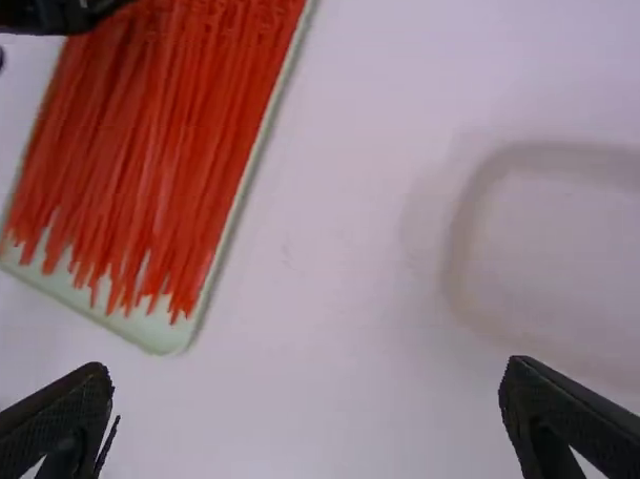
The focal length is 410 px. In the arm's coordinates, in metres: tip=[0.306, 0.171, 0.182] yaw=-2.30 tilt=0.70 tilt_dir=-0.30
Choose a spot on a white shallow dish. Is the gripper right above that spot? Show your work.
White shallow dish: at (556, 248)
Where the gripper would land: (410, 328)
Error right in the picture ≈ 0.096 m
Error up in the picture ≈ 0.051 m
Picture right, in the arm's axes = (cos(yaw), sin(yaw)) = (cos(-2.30), sin(-2.30)) = (-0.666, -0.746)
Picture up, in the arm's axes = (-sin(yaw), cos(yaw)) = (0.746, -0.666)
Move = error right * picture right + error up * picture up = 0.096 * (-0.666, -0.746) + 0.051 * (0.746, -0.666) = (-0.026, -0.106) m
New position = tip + move = (0.306, 0.171) + (-0.026, -0.106) = (0.280, 0.065) m
Length of the move = sqrt((-0.026)^2 + (-0.106)^2) = 0.109 m
Lined up (within 0.02 m)? 0.109 >= 0.02, so no
